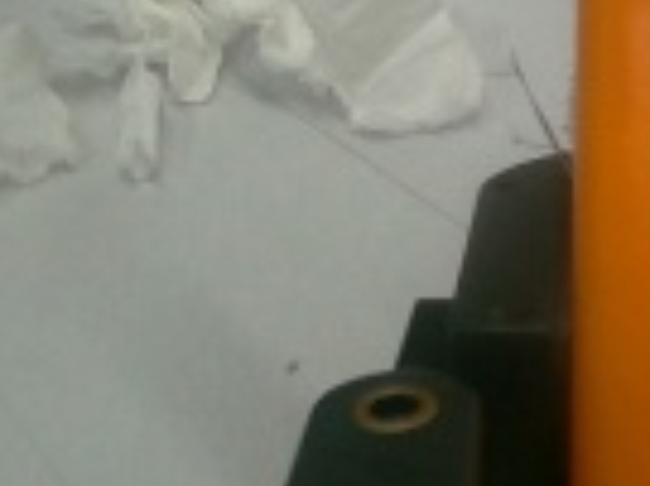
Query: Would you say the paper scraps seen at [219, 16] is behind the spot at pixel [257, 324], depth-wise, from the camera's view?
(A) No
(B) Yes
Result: (B) Yes
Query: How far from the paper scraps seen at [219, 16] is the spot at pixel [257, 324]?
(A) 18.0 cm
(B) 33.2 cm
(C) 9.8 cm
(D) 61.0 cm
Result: (C) 9.8 cm
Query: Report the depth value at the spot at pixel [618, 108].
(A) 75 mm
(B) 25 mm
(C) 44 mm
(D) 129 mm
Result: (A) 75 mm
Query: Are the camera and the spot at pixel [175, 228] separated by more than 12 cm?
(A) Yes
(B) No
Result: (A) Yes
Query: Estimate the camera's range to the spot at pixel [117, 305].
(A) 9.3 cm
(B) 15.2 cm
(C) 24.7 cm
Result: (C) 24.7 cm
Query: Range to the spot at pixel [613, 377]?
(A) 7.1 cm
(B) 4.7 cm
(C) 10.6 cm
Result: (A) 7.1 cm
